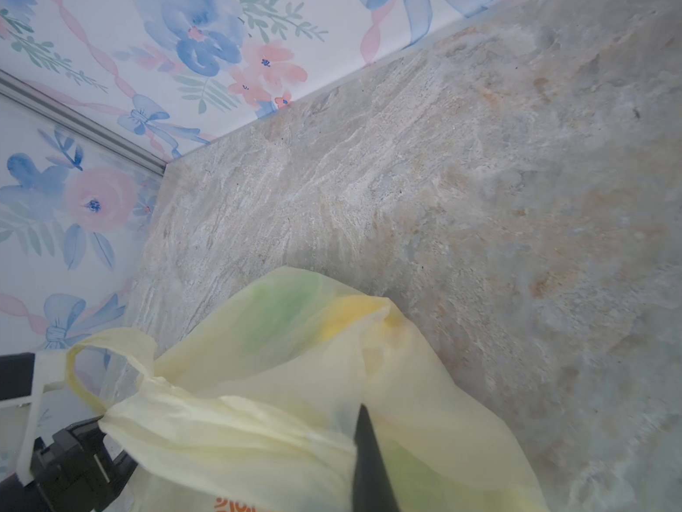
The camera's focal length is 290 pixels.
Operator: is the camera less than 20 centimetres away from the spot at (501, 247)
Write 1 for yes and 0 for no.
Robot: 0
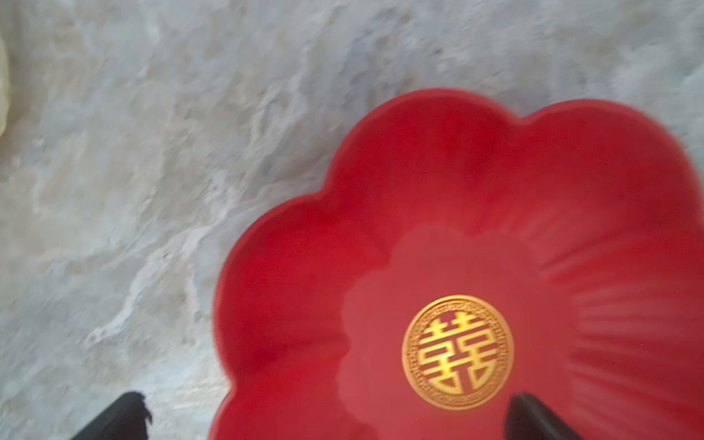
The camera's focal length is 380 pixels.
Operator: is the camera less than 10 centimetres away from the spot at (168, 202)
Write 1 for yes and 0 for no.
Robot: 0
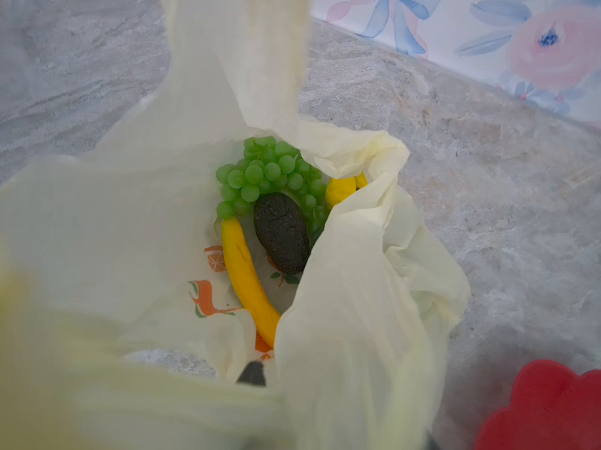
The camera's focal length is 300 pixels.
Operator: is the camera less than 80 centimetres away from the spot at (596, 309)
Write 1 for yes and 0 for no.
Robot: 1
